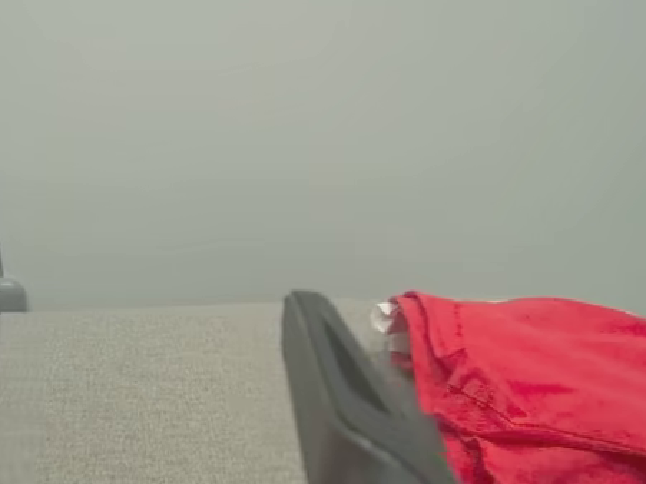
Question: Is the spot at pixel (529, 136) more than 50 in from where the picture was taken?
Answer: no

Question: How far from the camera would you say the spot at pixel (7, 141) is? Tell me briefly.
Answer: Estimated at 26.3 in.

Question: Depth-wise, which is further back, the spot at pixel (138, 178) or the spot at pixel (378, 418)? Tell me briefly.
Answer: That's the spot at pixel (138, 178).

Question: How much distance lies between the spot at pixel (378, 418) and the spot at pixel (529, 136), point to point? Tell me briefly.
Answer: I get 29.4 in.

